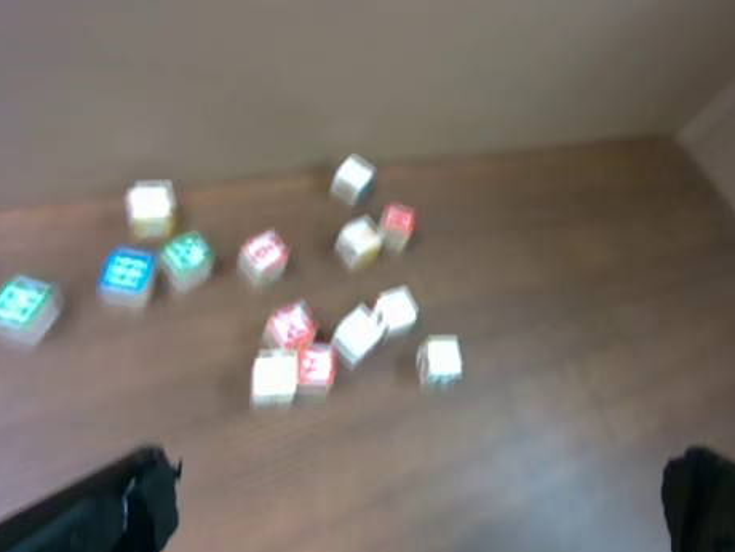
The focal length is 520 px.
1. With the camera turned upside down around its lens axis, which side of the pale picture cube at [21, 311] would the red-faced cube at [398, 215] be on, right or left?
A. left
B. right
A
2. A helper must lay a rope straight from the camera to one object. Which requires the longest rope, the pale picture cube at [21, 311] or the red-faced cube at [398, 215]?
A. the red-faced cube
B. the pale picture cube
A
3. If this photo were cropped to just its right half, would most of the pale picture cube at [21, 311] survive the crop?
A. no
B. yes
A
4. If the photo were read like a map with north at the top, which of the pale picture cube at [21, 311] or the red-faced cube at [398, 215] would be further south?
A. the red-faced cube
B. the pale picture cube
B
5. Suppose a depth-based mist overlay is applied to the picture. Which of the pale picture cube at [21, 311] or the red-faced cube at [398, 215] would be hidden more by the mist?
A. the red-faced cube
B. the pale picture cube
A
